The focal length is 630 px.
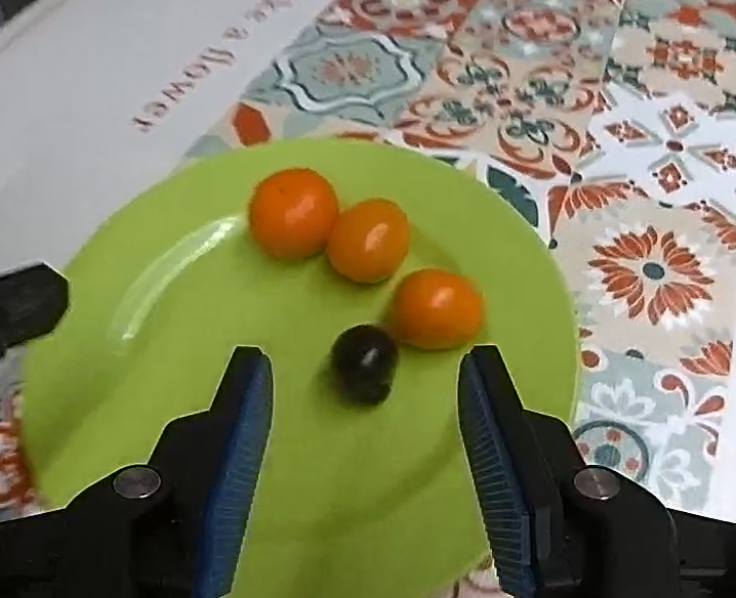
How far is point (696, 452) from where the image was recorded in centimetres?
21.3

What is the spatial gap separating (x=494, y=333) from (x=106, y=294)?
165 millimetres

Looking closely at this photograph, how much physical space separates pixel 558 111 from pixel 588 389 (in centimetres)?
17.0

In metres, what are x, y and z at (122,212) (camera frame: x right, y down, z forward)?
(-0.116, -0.038, 0.282)

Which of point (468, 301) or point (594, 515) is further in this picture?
point (468, 301)

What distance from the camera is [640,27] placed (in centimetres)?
37.2

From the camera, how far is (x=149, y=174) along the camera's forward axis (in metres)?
0.329

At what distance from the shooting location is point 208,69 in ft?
1.260

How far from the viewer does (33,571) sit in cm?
6.8

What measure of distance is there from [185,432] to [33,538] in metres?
0.029

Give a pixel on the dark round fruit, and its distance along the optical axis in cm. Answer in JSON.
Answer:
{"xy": [364, 361], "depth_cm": 22.3}

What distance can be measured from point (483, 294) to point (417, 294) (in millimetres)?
32

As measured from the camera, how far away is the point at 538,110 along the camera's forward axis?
1.085 ft

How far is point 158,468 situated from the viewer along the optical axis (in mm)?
85

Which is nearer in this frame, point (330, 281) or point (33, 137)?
point (330, 281)

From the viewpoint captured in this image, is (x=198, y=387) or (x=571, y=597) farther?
(x=198, y=387)

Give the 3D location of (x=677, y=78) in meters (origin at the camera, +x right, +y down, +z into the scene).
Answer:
(0.192, -0.129, 0.339)

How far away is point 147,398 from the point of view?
243 mm
